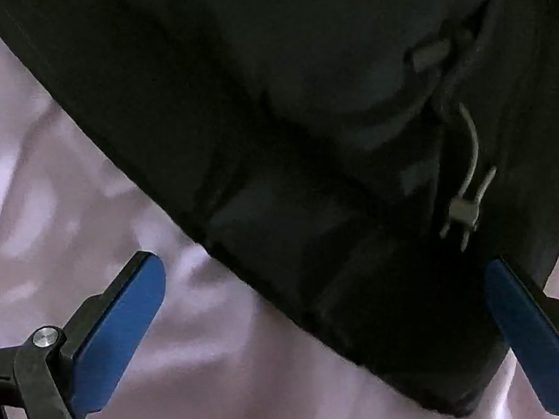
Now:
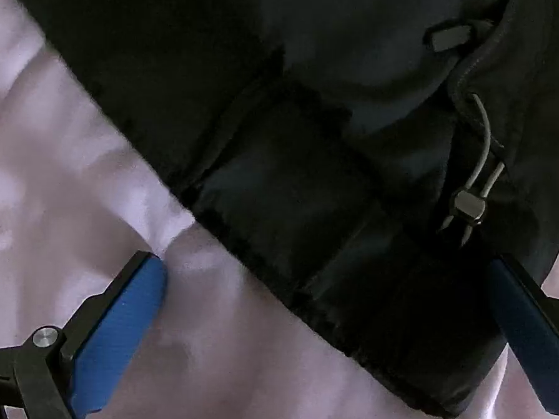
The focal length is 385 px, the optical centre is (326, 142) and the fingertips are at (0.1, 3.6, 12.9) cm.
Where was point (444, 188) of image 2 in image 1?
[438, 199]
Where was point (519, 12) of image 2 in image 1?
[501, 15]
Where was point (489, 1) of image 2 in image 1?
[468, 11]
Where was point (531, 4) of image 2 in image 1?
[513, 5]
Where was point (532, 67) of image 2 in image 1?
[518, 70]
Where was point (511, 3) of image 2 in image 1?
[491, 8]
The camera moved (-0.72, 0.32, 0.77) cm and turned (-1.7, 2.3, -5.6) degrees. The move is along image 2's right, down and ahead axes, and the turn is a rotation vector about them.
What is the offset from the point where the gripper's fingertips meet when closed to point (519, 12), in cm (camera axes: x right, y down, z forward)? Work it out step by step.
Match in image 1: (501, 15)
Lens distortion: too large to triangulate
Estimated depth ≈ 14.0 cm
Right of the camera ≈ 8.1 cm
Down from the camera ≈ -5.5 cm
From the fingertips = (right, down, depth) - fingertips = (8.1, -5.5, 14.0) - (0.1, 3.6, 12.9) = (8.0, -9.1, 1.1) cm
Between the fingers? no
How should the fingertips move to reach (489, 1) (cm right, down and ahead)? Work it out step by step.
Match in image 1: (468, 11)
Lens distortion: too large to triangulate
Estimated depth ≈ 13.5 cm
Right of the camera ≈ 6.4 cm
Down from the camera ≈ -5.6 cm
From the fingertips = (right, down, depth) - fingertips = (6.4, -5.6, 13.5) - (0.1, 3.6, 12.9) = (6.3, -9.2, 0.6) cm
Between the fingers? no
